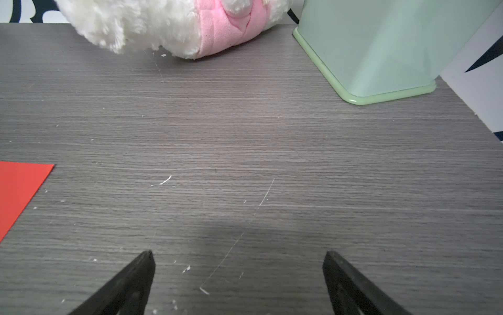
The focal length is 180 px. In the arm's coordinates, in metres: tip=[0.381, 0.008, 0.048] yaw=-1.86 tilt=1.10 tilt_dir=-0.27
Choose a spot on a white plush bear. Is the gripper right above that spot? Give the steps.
White plush bear: at (196, 27)
Spot straight below the gripper: (245, 269)
Error right in the image ≈ -0.054 m
Error up in the image ≈ 0.217 m
Image right, in the arm's axes = (cos(yaw), sin(yaw)) = (cos(-1.86), sin(-1.86)) = (-0.285, -0.958)
Image up, in the arm's axes = (-sin(yaw), cos(yaw)) = (0.958, -0.285)
Move = error right × image right + error up × image up = -0.054 × (-0.285, -0.958) + 0.217 × (0.958, -0.285) = (0.223, -0.010) m
New position = tip + move = (0.381, 0.008) + (0.223, -0.010) = (0.604, -0.002) m
Length of the move = √(0.223² + (-0.010)²) = 0.223 m
Lined up (within 0.02 m)? 0.223 ≥ 0.02, so no
